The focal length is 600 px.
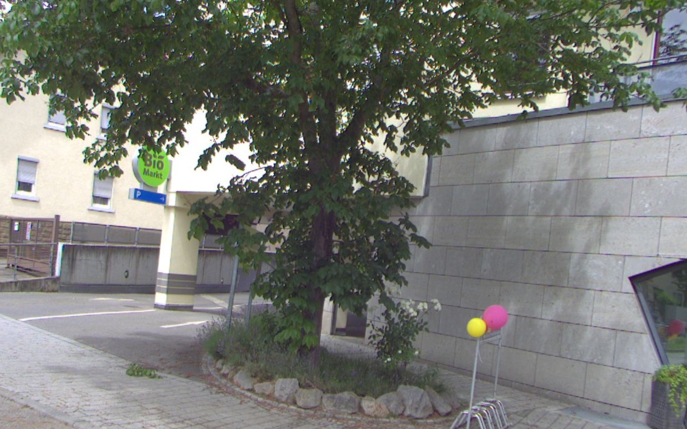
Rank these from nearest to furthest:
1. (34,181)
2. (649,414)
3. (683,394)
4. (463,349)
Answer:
(683,394)
(649,414)
(463,349)
(34,181)

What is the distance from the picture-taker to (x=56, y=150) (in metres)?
25.4

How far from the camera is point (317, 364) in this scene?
7433 millimetres

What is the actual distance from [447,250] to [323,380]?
4337 mm

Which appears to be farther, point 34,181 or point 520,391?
point 34,181

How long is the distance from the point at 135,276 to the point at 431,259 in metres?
11.3

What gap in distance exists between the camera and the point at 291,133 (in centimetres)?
710

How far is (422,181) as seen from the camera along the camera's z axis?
11.4 metres

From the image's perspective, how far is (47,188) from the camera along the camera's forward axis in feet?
82.3

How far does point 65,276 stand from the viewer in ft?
50.6

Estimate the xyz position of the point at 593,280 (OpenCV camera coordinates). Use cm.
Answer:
(354, 92, 889)

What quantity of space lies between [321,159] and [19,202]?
21952 mm

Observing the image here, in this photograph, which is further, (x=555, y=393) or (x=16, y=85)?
(x=555, y=393)

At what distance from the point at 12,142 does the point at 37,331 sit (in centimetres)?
1799

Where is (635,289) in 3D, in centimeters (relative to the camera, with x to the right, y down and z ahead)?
(398, 101, 859)

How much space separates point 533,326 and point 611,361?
4.02 ft

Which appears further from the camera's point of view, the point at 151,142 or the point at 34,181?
the point at 34,181

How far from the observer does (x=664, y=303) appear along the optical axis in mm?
8396

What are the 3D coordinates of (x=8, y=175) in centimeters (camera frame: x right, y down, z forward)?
(-1392, -160, 2401)

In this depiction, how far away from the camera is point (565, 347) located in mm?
9029

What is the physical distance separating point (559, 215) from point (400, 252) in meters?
3.65

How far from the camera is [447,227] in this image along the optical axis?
35.7ft

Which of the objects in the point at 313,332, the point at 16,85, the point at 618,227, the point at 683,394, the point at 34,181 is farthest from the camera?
the point at 34,181
